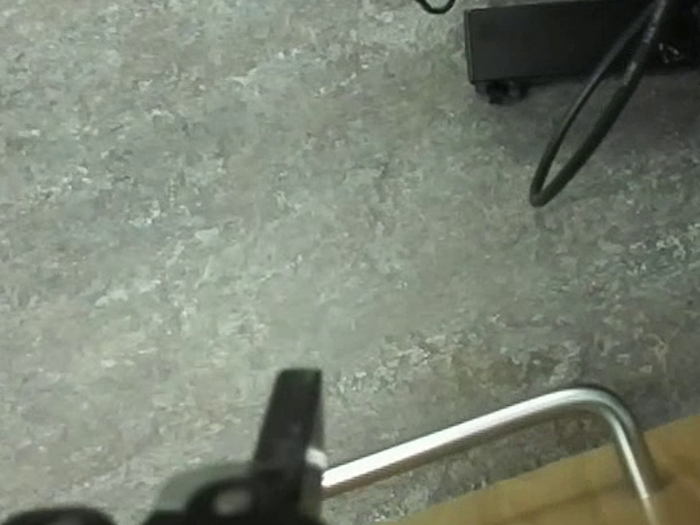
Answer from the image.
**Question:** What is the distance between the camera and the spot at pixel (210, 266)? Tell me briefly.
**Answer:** About 1.02 m.

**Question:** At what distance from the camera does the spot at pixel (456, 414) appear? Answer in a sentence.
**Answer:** The camera is 0.98 m from the spot at pixel (456, 414).

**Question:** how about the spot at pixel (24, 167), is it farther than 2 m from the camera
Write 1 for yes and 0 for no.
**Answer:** 0

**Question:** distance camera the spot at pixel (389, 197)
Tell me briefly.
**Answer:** Roughly 1.00 m.

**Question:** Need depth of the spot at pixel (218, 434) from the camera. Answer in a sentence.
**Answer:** The spot at pixel (218, 434) sits about 1.01 m away.

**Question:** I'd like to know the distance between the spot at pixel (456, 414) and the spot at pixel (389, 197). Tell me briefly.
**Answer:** ~0.23 m

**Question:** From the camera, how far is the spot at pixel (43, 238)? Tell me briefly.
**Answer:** Around 1.05 m.

